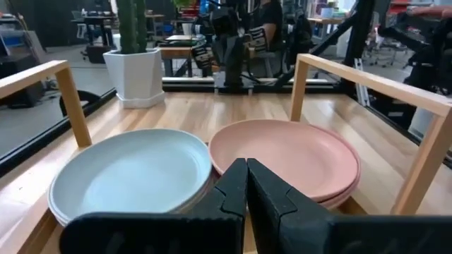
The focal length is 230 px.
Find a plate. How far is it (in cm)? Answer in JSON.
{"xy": [308, 155], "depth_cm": 35.5}
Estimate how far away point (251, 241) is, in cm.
25.0
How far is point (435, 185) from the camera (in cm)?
34.7
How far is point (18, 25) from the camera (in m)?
3.619
